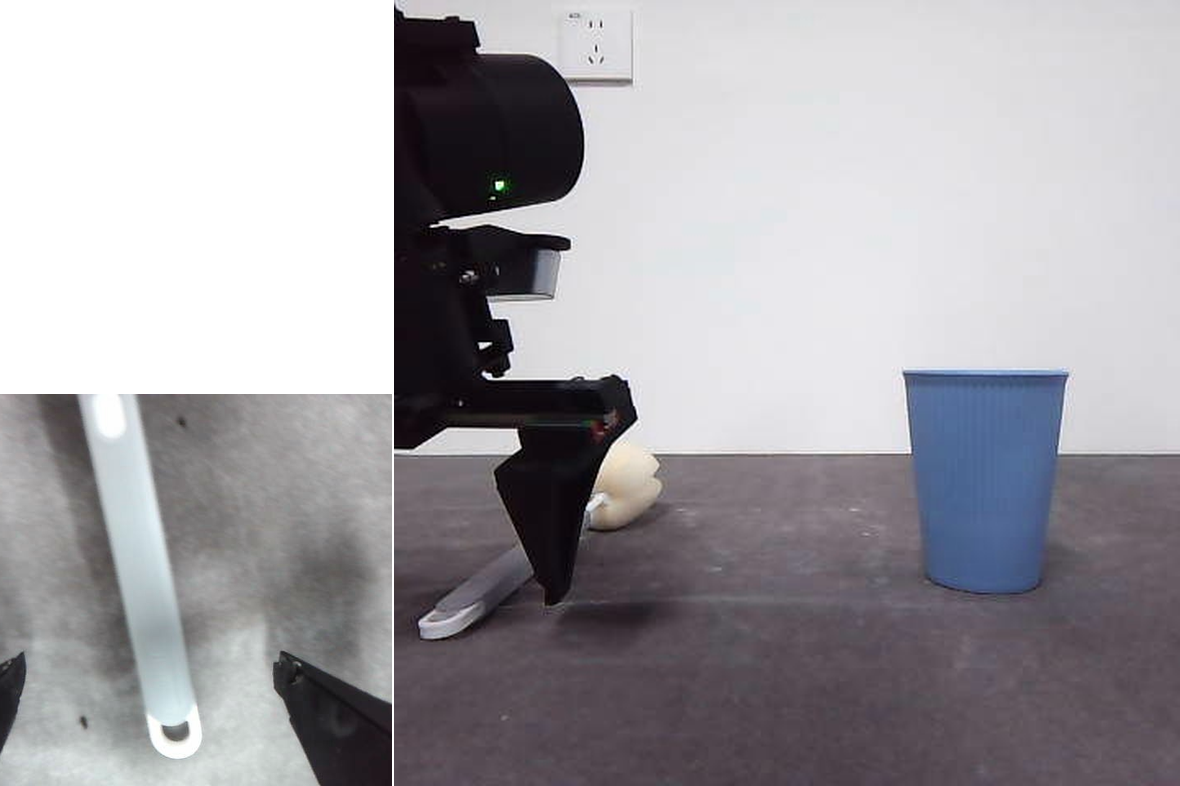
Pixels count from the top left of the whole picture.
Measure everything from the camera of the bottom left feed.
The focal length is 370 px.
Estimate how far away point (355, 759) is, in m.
0.092
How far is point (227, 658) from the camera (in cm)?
14.5
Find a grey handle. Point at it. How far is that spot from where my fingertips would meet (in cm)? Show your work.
Where the fingertips would meet: at (152, 665), depth ≈ 13.3 cm
Grey handle: at (134, 566), depth ≈ 13.0 cm
Ahead = object depth - fingertip depth = 13.0 - 13.3 = -0.3 cm
Right of the fingertips ≈ -0.6 cm
Down from the fingertips ≈ -3.6 cm
Distance = √(ahead² + right² + down²) = √((-0.3)² + (-0.6)² + (-3.6)²) = 3.7 cm
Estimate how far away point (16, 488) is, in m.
0.144
